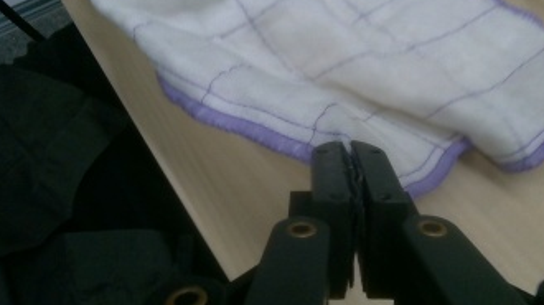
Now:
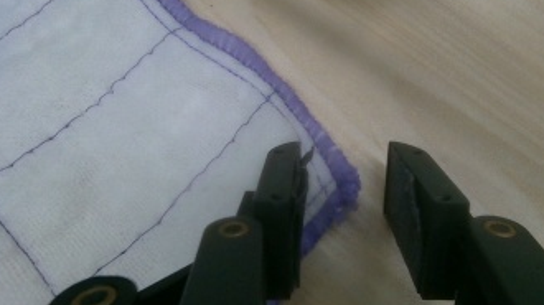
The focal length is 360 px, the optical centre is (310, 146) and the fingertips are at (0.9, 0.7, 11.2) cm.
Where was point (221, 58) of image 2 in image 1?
[526, 20]
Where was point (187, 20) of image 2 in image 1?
[503, 2]
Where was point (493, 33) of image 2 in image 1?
out of view
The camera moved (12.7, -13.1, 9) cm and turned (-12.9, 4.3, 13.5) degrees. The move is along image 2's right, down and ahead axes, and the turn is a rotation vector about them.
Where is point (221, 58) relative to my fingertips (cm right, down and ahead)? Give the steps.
Match in image 1: (526, 20)
Lens distortion: small
With the camera's turn undone = (526, 20) rotated by (12.9, -4.3, -13.5) degrees = (468, -123)
Parallax in x = 468 - 221 = 247 px
Pixels from centre = 468 - 310 = 158 px
Depth = (focal length * move right - pixels from centre * move ahead) / parallax = (360 * 12.7 - 158 * 9) / 247 = (4572 - 1422) / 247 = 3150 / 247 = 12.8 cm
Right of the camera = (x - centre x) * depth / focal length = (221 - 310) * 12.8 / 360 = -3.2 cm
Down from the camera = (y - centre y) * depth / focal length = (58 - 146) * 12.8 / 360 = -3.1 cm
Offset = (right, down, depth) - fingertips = (-3.2, -3.1, 12.8) - (0.9, 0.7, 11.2) = (-4.1, -3.8, 1.6) cm
Is that point where the fingertips would close? no
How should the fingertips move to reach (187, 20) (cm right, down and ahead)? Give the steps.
Match in image 1: (503, 2)
Lens distortion: small
With the camera's turn undone = (503, 2) rotated by (12.9, -4.3, -13.5) degrees = (441, -140)
Parallax in x = 441 - 187 = 254 px
Pixels from centre = 441 - 310 = 131 px
Depth = (focal length * move right - pixels from centre * move ahead) / parallax = (360 * 12.7 - 131 * 9) / 254 = (4572 - 1179) / 254 = 3393 / 254 = 13.4 cm
Right of the camera = (x - centre x) * depth / focal length = (187 - 310) * 13.4 / 360 = -4.6 cm
Down from the camera = (y - centre y) * depth / focal length = (20 - 146) * 13.4 / 360 = -4.7 cm
Offset = (right, down, depth) - fingertips = (-4.6, -4.7, 13.4) - (0.9, 0.7, 11.2) = (-5.5, -5.4, 2.2) cm
Is that point where the fingertips would close? no
